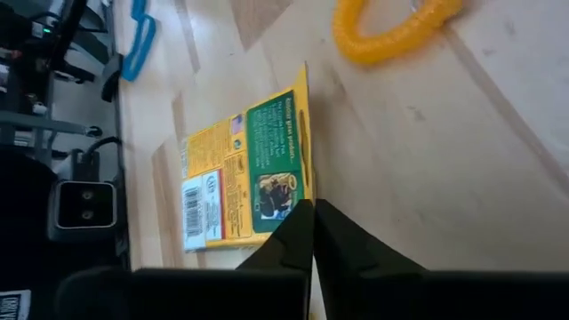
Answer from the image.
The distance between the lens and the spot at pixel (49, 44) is 544 millimetres.
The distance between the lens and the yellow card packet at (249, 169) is 144 millimetres.
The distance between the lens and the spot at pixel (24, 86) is 2928 millimetres.
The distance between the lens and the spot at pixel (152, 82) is 266 millimetres.
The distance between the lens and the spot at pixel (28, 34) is 529 millimetres.
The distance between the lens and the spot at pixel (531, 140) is 82 millimetres.
